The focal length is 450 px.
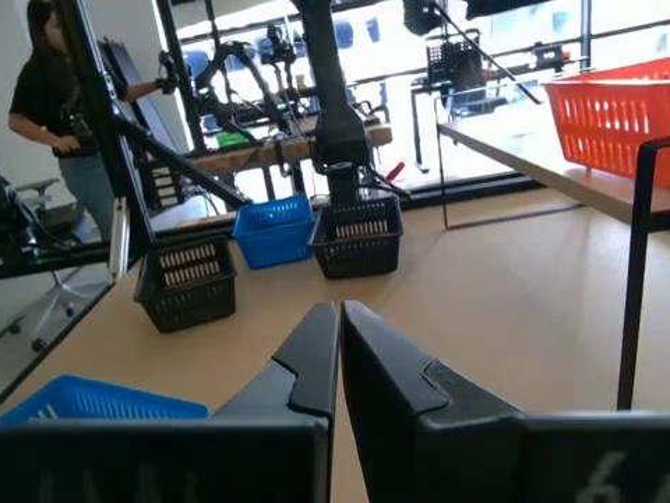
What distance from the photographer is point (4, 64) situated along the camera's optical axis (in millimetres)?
2920

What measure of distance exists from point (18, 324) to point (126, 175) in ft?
8.866

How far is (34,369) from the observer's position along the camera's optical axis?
0.474 meters

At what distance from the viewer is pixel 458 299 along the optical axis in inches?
18.91

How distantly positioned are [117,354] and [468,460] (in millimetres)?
507

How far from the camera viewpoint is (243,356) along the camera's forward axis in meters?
0.438

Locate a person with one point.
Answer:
(55, 104)

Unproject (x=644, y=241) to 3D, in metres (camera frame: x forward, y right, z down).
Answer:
(0.239, 0.156, -0.005)

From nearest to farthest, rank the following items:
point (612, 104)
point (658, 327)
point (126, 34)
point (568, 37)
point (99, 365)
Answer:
point (612, 104) → point (658, 327) → point (99, 365) → point (126, 34) → point (568, 37)

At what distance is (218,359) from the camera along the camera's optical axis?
440 millimetres

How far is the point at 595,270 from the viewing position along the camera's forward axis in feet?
1.623

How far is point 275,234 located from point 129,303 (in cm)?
22.4

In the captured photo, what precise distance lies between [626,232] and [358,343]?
60.0 cm

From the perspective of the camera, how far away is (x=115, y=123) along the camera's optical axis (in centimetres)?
73.4

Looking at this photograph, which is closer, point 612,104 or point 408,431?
point 408,431

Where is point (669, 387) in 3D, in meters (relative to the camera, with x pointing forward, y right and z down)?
(0.323, 0.228, 0.093)

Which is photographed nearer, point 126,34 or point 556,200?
point 556,200

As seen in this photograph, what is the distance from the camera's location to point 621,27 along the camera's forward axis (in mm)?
3197
